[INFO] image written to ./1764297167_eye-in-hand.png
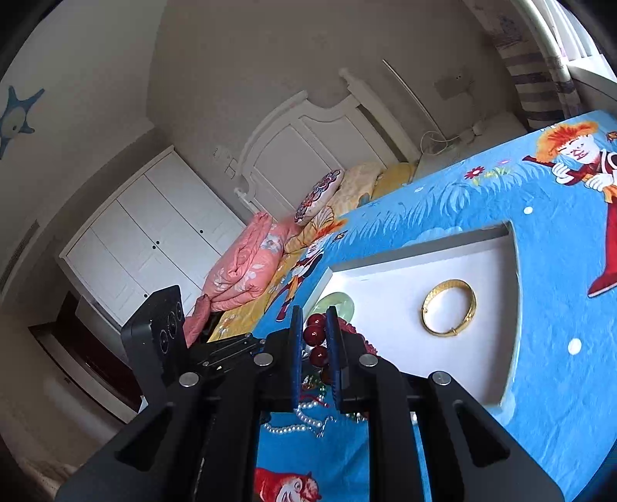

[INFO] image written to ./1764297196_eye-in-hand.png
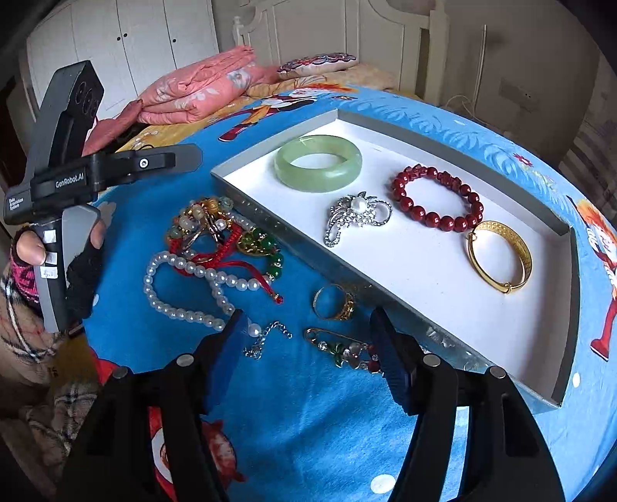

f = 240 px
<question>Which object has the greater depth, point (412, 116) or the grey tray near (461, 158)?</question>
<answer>Point (412, 116) is deeper.</answer>
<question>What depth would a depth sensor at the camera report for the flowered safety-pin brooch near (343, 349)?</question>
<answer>Approximately 11.8 centimetres.</answer>
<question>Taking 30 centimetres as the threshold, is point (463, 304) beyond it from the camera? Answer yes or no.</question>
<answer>No</answer>
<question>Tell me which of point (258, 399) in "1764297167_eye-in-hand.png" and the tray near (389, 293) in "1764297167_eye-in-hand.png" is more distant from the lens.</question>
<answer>The tray near (389, 293) in "1764297167_eye-in-hand.png", it's more distant.</answer>
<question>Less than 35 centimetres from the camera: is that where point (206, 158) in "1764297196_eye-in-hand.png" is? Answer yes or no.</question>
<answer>Yes</answer>
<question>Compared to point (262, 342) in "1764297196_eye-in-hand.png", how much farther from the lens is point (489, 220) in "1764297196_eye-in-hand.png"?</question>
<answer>Roughly 2.4 centimetres.</answer>
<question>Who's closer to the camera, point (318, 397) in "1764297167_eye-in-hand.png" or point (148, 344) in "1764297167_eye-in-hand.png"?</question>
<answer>Point (148, 344) in "1764297167_eye-in-hand.png" is nearer the lens.</answer>
